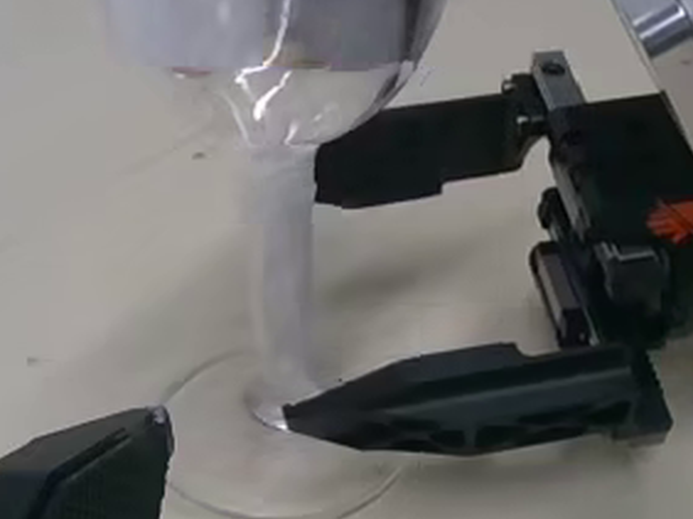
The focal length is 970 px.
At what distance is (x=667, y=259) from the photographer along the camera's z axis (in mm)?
201

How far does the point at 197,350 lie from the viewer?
258 millimetres

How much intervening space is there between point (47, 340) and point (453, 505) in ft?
0.395

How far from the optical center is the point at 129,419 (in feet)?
0.319

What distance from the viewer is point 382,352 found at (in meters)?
0.259

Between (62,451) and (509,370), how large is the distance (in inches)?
5.02

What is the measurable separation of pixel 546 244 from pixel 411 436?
0.071m

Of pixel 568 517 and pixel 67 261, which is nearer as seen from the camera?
pixel 568 517

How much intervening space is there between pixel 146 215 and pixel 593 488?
0.565 ft

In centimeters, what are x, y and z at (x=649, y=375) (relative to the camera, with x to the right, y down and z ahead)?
(6.4, 2.4, 20.0)

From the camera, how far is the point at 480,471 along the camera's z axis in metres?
0.221

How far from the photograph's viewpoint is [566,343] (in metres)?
0.228

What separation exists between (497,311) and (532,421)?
0.076 m

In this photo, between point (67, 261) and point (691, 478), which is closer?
point (691, 478)

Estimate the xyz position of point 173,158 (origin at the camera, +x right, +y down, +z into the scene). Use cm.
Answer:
(-6.1, -3.5, 35.4)

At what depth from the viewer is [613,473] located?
21.7cm

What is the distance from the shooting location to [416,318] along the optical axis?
26.9cm

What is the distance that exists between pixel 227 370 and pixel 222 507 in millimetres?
47

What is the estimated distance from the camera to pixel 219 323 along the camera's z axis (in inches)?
10.58

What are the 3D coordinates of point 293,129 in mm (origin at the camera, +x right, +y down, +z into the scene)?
(-9, -24, 185)
